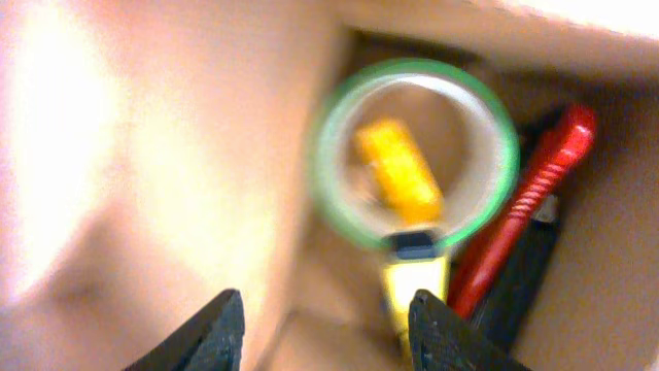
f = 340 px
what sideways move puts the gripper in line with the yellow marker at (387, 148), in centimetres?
right: 2.9 cm
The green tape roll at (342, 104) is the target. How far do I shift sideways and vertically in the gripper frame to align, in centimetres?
right: 0.6 cm, then up: 3.7 cm
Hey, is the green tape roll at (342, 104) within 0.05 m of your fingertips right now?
no
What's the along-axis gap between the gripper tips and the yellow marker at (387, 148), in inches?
3.3 in
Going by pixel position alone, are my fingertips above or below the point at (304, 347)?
above
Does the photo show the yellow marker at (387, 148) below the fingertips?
no
